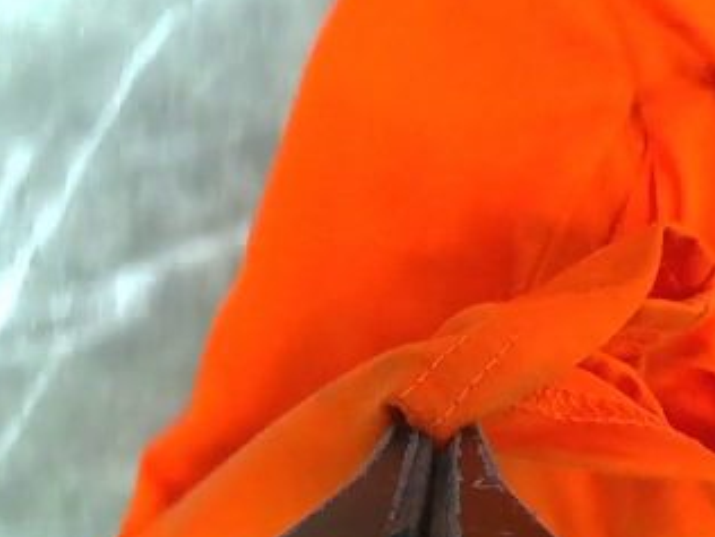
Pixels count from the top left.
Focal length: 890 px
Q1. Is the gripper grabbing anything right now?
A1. Yes, its jaws are pinching a stitched edge of the fabric.

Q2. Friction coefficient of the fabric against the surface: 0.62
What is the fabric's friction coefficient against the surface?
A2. 0.62

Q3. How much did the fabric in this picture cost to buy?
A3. I can't tell its price from a photo.

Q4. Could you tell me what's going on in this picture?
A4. A dark gripper at the bottom is pinching a stitched fold of bright orange fabric, which lies on a grey surface with pale streaks.

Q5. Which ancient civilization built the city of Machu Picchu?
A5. Machu Picchu was built by the Inca.

Q6. Find the distance between the point at x=263, y=46 and the camera. A rough figure will do. Answer in a sentence.
A6. Relative to the camera, the point at x=263, y=46 sits at a depth of 25cm.

Q7. Depth to the point at x=23, y=372, please. A rough figure will do. Answer in a sentence.
A7. The distance between the camera and the point at x=23, y=372 comes out to 26cm.

Q8. What depth does the camera see the orange cloth at x=664, y=114 at? A rough figure will do. Answer in a sentence.
A8. Relative to the camera, the orange cloth at x=664, y=114 sits at a depth of 27cm.

